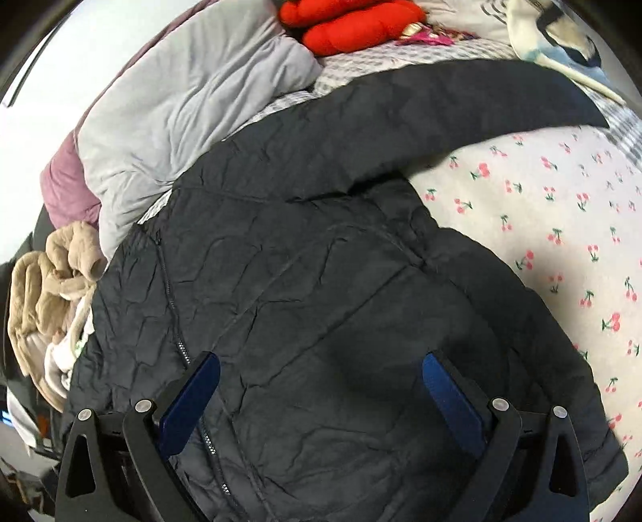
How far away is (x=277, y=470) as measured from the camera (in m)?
0.145

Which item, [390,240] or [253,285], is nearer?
[390,240]

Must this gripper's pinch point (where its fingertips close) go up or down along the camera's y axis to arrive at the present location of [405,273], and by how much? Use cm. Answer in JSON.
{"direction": "up", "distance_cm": 4.2}

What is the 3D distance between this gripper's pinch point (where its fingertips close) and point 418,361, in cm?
5.7

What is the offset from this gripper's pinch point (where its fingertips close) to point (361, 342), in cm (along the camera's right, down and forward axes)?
(2.4, 0.3, 2.9)

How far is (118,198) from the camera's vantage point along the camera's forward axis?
1.467 feet

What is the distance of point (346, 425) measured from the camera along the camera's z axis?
13.7cm

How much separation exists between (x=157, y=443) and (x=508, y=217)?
8.94 inches

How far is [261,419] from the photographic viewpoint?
172mm

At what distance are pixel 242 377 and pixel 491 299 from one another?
0.684ft

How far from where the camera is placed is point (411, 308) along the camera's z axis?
0.150 m

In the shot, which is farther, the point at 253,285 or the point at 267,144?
the point at 267,144

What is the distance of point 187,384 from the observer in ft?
0.256

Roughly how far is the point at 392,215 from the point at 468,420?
167 mm

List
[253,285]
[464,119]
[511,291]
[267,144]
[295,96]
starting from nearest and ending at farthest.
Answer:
[511,291] < [464,119] < [253,285] < [267,144] < [295,96]

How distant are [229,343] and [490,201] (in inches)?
10.36

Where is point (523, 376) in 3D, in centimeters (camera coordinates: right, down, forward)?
(11.4, 5.3, 9.9)

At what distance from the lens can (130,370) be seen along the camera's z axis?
0.894 feet

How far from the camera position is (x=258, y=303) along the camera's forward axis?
0.229 metres

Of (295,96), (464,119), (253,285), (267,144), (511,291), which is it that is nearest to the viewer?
(511,291)

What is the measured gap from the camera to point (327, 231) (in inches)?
8.36

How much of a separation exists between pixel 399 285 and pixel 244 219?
198 mm

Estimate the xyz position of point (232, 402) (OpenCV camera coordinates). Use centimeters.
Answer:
(-8.4, 11.2, 20.1)

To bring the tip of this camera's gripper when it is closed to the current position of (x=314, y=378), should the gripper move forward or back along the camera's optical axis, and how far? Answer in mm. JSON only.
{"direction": "forward", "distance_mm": 35}

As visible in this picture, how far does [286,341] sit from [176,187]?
1.141 feet

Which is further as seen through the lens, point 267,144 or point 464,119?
point 267,144

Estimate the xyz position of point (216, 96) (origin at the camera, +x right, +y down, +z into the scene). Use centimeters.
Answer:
(-23.9, -41.5, 40.4)
